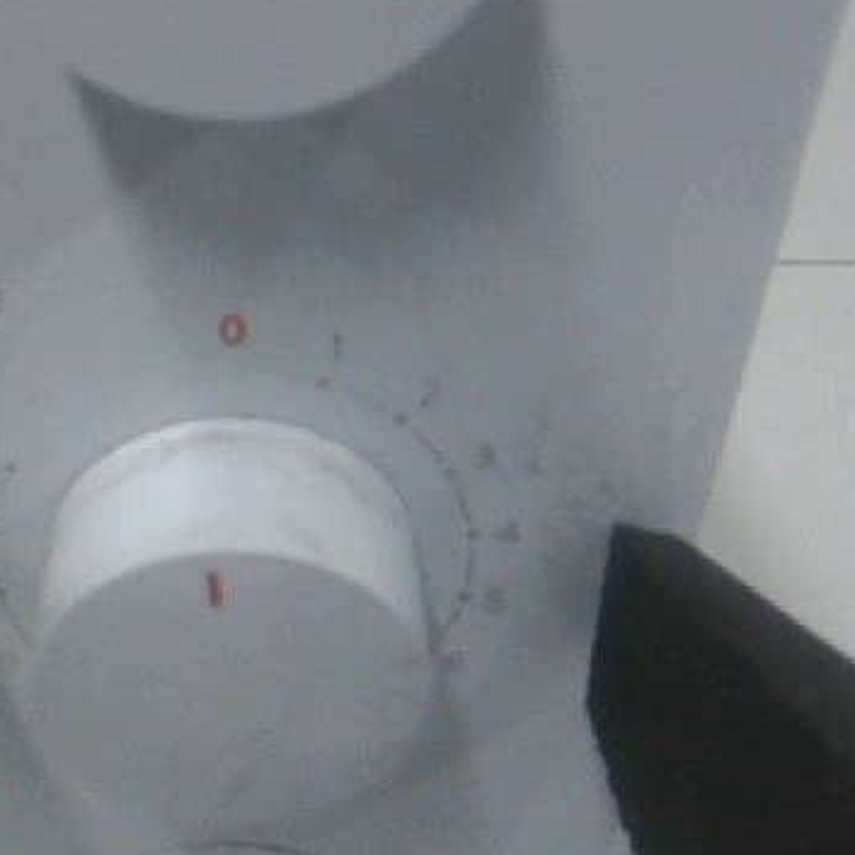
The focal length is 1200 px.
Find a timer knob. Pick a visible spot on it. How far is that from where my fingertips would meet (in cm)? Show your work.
Where the fingertips would meet: pixel (257, 618), depth ≈ 12.0 cm
Timer knob: pixel (226, 621), depth ≈ 10.8 cm
Ahead = object depth - fingertip depth = 10.8 - 12.0 = -1.2 cm
Right of the fingertips ≈ -0.3 cm
Down from the fingertips ≈ -0.3 cm
Total distance = sqrt(ahead^2 + right^2 + down^2) = sqrt((-1.2)^2 + (-0.3)^2 + (-0.3)^2) = 1.3 cm
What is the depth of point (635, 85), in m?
0.100
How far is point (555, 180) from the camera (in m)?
0.104
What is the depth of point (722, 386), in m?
0.116
